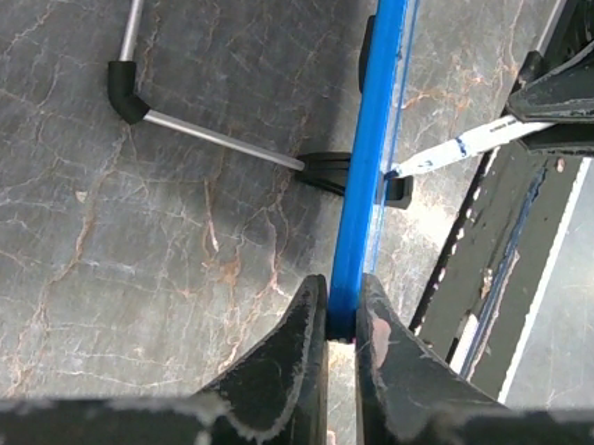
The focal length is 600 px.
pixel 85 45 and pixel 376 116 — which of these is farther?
pixel 85 45

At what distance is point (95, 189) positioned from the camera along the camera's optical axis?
24.7 cm

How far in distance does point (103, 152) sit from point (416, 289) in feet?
0.703

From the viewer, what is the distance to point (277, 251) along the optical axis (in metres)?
0.306

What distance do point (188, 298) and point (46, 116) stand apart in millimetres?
97

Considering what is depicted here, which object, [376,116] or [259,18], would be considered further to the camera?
[259,18]

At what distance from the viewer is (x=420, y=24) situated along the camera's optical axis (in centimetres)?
36.8

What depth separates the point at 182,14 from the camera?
0.266 meters

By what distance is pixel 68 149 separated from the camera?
24.0 cm

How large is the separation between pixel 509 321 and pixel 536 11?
24.4 cm

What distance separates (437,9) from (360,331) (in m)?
0.320

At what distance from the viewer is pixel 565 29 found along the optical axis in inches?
18.54

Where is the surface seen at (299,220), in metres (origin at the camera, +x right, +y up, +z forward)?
(0.002, 0.001, 0.315)

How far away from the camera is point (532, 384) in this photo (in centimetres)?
47.4

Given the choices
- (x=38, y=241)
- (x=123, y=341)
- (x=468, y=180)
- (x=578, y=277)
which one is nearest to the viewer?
(x=38, y=241)

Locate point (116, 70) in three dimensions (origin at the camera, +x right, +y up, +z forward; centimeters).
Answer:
(-7.1, 6.0, 24.3)

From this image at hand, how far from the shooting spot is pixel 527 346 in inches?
18.39
